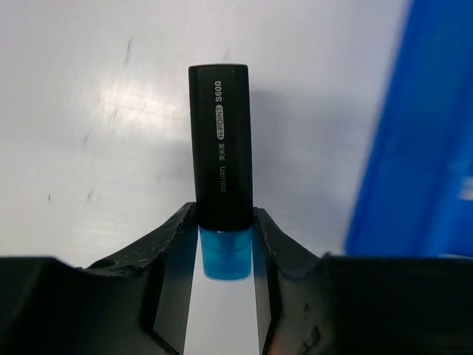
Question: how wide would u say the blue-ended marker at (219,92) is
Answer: Somewhere near 2.6 cm.

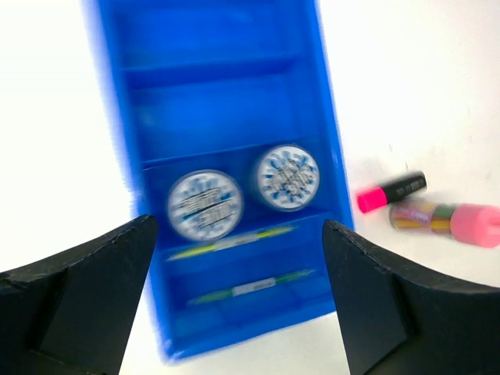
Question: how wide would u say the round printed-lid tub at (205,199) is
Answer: Somewhere near 6.6 cm.

